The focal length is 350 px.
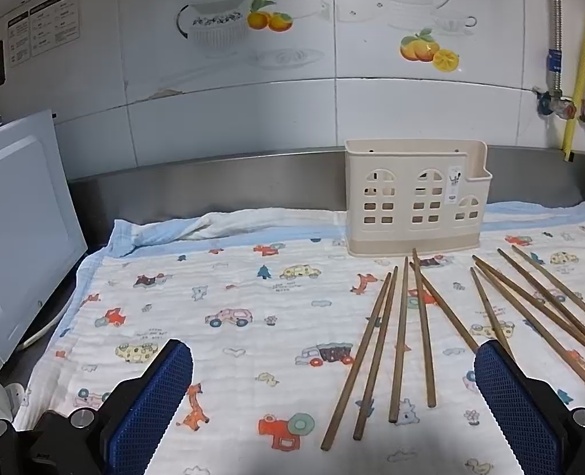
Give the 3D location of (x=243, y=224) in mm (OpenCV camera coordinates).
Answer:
(-74, -20, 526)

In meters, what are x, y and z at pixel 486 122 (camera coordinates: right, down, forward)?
(0.324, -0.200, 0.510)

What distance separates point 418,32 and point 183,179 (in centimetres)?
42.8

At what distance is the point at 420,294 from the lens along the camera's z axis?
36.9 cm

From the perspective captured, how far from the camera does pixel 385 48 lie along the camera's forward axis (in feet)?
1.508

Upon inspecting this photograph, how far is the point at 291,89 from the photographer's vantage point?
0.492 meters

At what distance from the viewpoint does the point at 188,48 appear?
45.6cm

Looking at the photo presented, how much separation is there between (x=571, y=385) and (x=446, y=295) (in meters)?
0.179

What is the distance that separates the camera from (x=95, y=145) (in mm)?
519

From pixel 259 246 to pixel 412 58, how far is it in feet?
1.204

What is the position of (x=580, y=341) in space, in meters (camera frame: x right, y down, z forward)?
(0.300, 0.111, 0.267)

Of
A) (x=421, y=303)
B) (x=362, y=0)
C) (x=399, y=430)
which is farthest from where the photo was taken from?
(x=362, y=0)

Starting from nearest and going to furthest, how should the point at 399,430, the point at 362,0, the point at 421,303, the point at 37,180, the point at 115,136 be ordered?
the point at 399,430 → the point at 421,303 → the point at 37,180 → the point at 362,0 → the point at 115,136

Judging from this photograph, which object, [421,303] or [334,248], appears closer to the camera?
[421,303]

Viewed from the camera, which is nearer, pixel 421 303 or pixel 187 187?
pixel 421 303

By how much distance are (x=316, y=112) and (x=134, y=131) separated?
29.4 cm

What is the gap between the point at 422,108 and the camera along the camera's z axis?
0.503m

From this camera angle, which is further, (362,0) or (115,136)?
(115,136)

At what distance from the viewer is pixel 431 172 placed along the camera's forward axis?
0.394m

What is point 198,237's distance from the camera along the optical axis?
536mm

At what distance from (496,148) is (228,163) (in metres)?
0.440

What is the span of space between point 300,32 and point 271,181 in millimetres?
232

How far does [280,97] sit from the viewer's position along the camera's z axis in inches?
19.59
